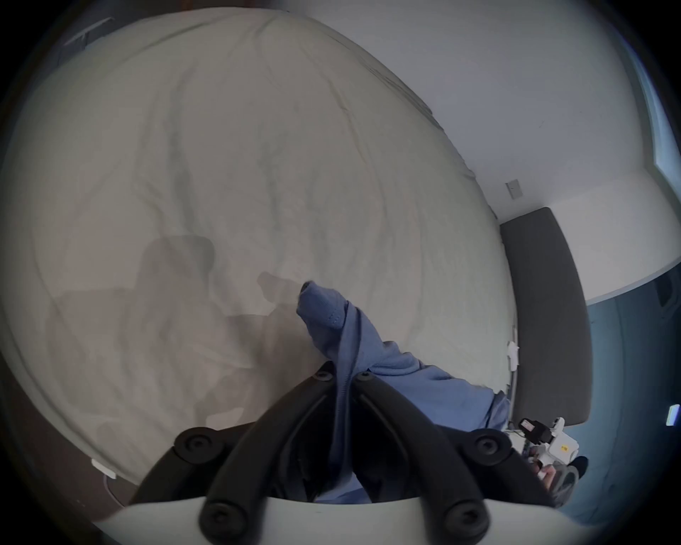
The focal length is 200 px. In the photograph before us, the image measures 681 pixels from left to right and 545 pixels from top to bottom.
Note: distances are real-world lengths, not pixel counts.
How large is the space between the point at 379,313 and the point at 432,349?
0.385 ft

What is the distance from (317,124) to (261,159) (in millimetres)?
113

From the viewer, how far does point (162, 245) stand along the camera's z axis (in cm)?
10.0

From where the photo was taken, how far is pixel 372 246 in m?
0.215

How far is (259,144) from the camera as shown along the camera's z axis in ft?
0.506

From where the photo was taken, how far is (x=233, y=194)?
0.440ft

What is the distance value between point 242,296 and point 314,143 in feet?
0.600

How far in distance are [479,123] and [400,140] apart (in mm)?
1051

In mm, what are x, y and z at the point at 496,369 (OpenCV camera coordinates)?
(508, 316, 482)

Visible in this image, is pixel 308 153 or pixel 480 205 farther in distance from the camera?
pixel 480 205

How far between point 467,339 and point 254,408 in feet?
1.273

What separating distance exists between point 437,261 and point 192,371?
1.129 feet

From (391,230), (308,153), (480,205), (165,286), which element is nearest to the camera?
(165,286)

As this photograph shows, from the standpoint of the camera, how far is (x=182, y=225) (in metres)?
0.109

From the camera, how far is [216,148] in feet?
0.420

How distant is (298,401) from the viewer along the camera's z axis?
6.7 cm

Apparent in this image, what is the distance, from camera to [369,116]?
1.028 ft

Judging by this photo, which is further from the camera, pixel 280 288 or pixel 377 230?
pixel 377 230

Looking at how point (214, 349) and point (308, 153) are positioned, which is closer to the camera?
point (214, 349)

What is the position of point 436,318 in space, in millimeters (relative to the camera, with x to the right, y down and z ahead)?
(139, 65, 269)

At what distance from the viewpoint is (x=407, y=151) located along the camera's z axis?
0.370 m

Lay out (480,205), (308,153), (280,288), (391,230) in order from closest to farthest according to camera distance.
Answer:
1. (280,288)
2. (308,153)
3. (391,230)
4. (480,205)

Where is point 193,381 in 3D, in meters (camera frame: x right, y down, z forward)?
(-0.093, 0.069, 0.093)
